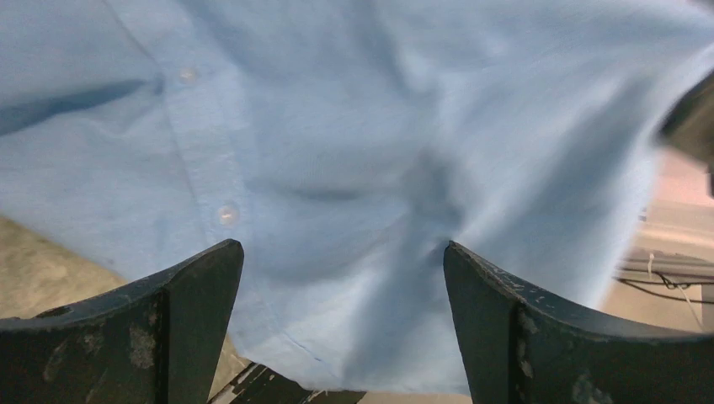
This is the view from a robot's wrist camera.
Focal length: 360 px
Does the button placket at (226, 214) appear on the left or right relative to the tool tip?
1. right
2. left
2

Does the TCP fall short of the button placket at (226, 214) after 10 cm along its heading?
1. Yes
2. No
2

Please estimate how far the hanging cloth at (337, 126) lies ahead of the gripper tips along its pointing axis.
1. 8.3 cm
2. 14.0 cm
1

